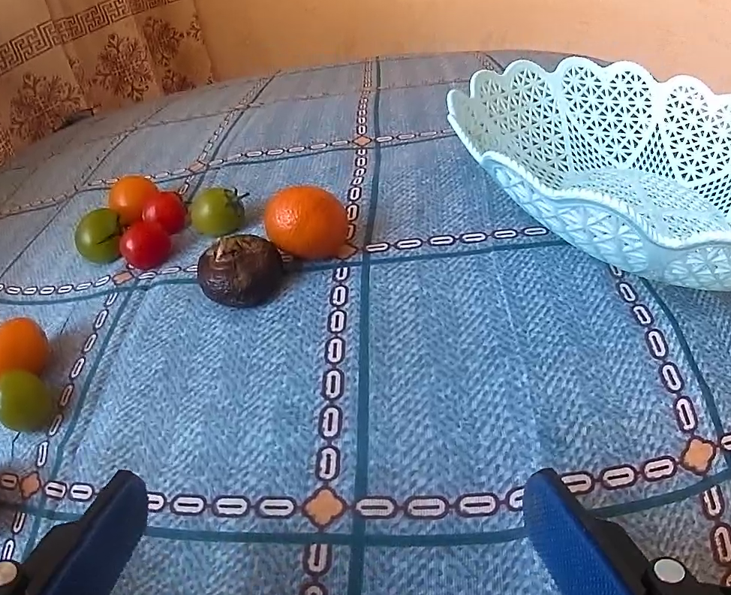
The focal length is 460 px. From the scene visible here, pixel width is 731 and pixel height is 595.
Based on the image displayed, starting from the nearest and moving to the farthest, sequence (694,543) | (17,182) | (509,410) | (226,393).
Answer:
(694,543) < (509,410) < (226,393) < (17,182)

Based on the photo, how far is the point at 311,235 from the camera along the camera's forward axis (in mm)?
204

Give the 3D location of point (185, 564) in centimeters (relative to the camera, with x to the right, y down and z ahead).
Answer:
(-5.6, 8.4, 12.0)

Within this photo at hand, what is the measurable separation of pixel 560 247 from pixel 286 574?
7.10 inches

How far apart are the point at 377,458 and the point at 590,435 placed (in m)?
0.07

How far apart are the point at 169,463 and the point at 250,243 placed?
0.10m

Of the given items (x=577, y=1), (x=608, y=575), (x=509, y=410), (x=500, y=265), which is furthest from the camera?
(x=577, y=1)

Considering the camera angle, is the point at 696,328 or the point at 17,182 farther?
the point at 17,182

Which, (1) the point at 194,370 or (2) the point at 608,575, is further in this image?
(1) the point at 194,370

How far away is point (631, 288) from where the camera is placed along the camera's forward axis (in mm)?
180

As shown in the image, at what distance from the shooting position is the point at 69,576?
60 millimetres

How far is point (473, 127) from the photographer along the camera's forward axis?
224 millimetres

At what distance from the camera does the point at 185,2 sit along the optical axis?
90.7 cm

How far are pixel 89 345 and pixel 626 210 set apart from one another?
0.23 meters

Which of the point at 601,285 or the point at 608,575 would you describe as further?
the point at 601,285

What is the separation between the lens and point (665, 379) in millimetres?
143

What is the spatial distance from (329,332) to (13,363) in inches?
5.98

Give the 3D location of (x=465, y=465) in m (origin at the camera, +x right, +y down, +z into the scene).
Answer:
(0.033, 0.053, 0.138)

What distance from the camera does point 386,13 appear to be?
963 mm

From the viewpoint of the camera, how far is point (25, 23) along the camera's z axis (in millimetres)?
473

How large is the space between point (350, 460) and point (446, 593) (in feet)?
0.18

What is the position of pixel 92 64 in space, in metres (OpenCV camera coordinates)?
(-0.489, -0.449, 0.667)

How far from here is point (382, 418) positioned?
0.509 feet
